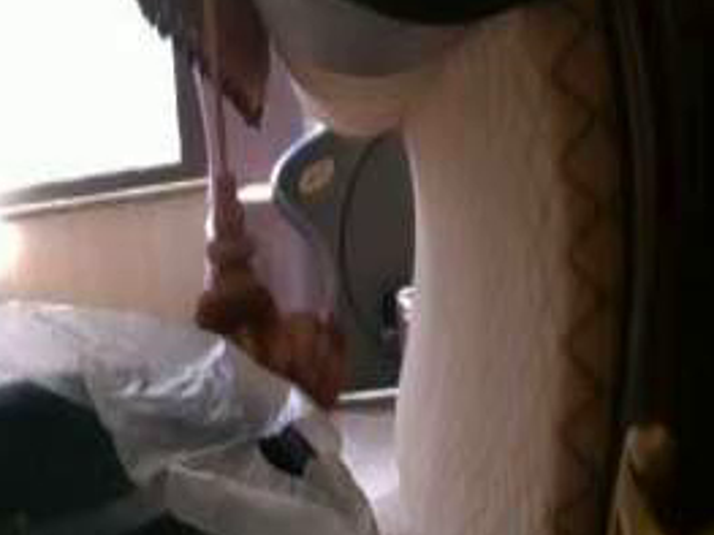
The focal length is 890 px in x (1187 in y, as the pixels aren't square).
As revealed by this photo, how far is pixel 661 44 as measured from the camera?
1.256 feet

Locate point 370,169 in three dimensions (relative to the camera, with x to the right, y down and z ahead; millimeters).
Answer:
(27, -169, 2066)

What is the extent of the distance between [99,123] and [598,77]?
2.822 meters

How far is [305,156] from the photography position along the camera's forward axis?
6.767 ft

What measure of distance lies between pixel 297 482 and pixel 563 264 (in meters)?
0.224

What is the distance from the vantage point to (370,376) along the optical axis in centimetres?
207.9

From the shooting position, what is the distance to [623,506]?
39.0 cm

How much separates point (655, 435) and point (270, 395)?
0.215 m

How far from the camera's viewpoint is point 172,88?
2.992 meters

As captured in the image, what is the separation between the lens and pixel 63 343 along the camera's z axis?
0.233 meters

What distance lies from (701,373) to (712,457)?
0.089 feet

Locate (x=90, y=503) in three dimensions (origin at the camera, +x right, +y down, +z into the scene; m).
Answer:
(-0.065, 0.043, 0.211)

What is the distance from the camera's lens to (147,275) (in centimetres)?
289.0

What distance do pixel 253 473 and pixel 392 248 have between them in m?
1.866

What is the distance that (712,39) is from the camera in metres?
0.379

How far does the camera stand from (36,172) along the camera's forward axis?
301.2 cm

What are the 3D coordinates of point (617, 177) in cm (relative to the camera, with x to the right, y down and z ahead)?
(11.4, -2.9, 39.8)
